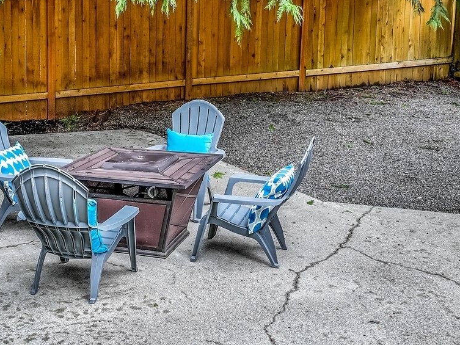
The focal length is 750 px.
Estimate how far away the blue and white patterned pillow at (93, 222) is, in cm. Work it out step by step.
Edges: (88, 199), (101, 253)
True size ≈ 35.9 cm
Size in the image = √((101 − 88)² + (253 − 199)²) = 56 px
Distance from the camera = focal length × true size ÷ size in the image = 750 × 35.9 ÷ 56 = 480.8 cm
